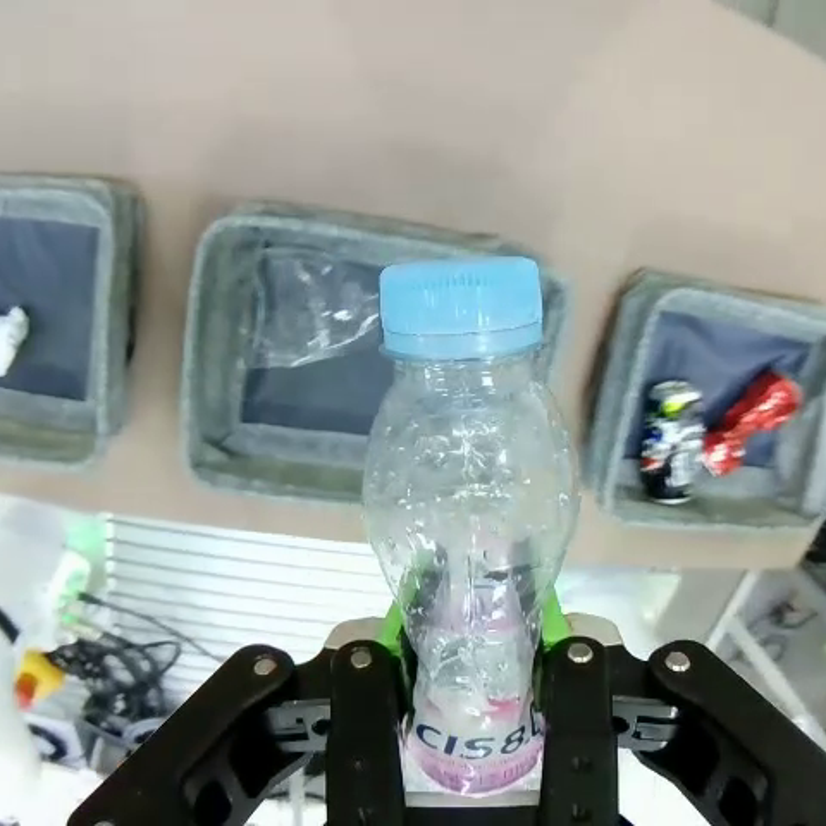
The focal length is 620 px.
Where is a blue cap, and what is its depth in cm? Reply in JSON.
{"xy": [451, 308], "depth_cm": 10.4}
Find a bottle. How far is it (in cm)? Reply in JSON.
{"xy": [470, 468], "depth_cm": 10.4}
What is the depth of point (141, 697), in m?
0.824
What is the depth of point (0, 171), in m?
0.419
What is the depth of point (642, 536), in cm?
67.6
